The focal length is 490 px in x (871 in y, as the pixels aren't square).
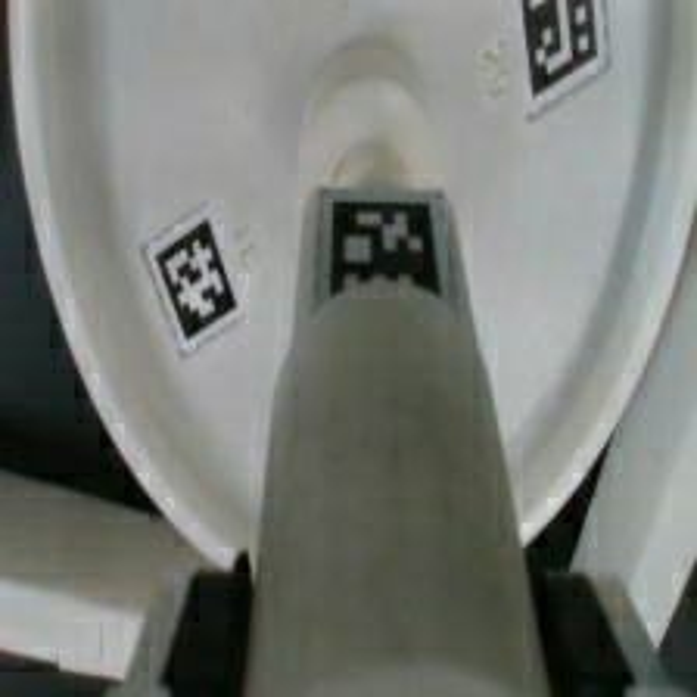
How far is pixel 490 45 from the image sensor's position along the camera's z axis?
147 mm

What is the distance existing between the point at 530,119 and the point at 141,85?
11.8cm

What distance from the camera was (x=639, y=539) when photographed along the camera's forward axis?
0.589 feet

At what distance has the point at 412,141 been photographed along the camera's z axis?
138mm

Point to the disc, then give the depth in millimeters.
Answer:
(172, 141), 150 millimeters

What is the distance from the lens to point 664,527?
0.573 feet

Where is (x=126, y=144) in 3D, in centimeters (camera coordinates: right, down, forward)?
(-6.8, -3.4, 14.8)

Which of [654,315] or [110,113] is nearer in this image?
[110,113]

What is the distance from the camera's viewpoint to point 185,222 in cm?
15.7

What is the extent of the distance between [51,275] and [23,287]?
3.0cm

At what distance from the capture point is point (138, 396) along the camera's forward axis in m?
0.17

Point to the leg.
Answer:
(390, 406)

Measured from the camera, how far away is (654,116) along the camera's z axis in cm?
15.5

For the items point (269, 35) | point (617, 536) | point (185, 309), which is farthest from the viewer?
point (617, 536)

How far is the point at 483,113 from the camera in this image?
153 millimetres

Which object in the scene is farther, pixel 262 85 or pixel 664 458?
pixel 664 458

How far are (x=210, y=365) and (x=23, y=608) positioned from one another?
7.6 centimetres

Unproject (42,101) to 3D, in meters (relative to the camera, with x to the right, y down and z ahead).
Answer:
(-0.083, -0.036, 0.132)

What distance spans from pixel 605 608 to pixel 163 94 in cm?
13.5
